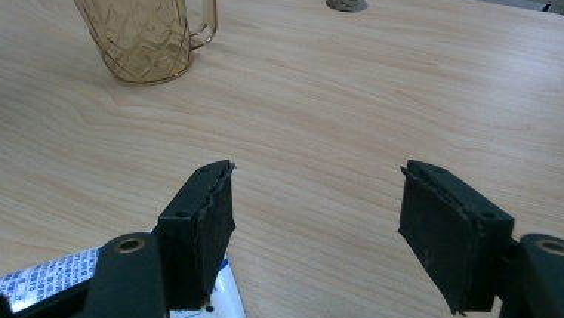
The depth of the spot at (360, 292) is 15 cm.
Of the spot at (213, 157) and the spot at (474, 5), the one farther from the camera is the spot at (474, 5).
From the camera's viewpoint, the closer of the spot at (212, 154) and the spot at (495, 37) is the spot at (212, 154).
